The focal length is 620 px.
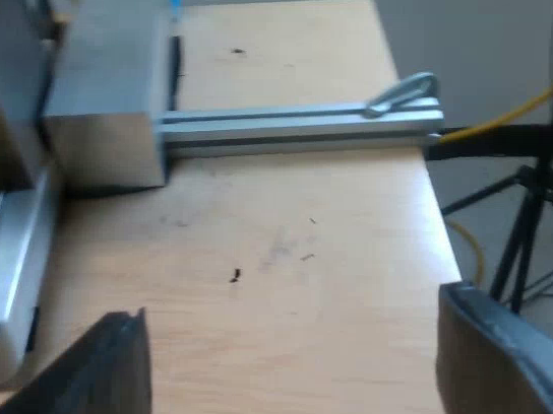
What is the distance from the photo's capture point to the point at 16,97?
0.433m

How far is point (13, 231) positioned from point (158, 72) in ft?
0.626

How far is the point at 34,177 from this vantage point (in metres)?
0.451

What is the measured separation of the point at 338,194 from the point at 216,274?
0.128 meters

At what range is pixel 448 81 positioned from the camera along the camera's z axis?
1.515m

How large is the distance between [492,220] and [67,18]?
48.10 inches

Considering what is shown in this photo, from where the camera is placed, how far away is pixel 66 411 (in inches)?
3.10

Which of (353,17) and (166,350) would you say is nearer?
(166,350)

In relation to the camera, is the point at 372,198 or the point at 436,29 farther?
the point at 436,29

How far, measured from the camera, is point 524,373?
82 mm

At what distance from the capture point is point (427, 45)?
144.2 centimetres

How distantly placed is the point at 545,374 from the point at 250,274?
1.269 ft

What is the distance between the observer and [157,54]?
54.1 centimetres

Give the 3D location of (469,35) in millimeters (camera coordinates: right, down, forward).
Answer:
(439, -394, 1425)

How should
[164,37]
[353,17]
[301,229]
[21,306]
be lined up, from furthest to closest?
1. [353,17]
2. [164,37]
3. [301,229]
4. [21,306]

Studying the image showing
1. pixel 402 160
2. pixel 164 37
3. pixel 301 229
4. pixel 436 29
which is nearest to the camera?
pixel 301 229

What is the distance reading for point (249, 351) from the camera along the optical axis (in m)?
0.418

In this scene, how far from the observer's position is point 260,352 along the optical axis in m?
0.417

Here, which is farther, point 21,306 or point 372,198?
point 372,198

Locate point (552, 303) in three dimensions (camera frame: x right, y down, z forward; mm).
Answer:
(607, 214, 1380)

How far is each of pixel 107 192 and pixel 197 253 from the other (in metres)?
0.104

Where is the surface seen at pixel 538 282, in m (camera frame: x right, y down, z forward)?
(0.591, 0.171, 1.415)

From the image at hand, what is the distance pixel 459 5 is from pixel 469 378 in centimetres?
140.6
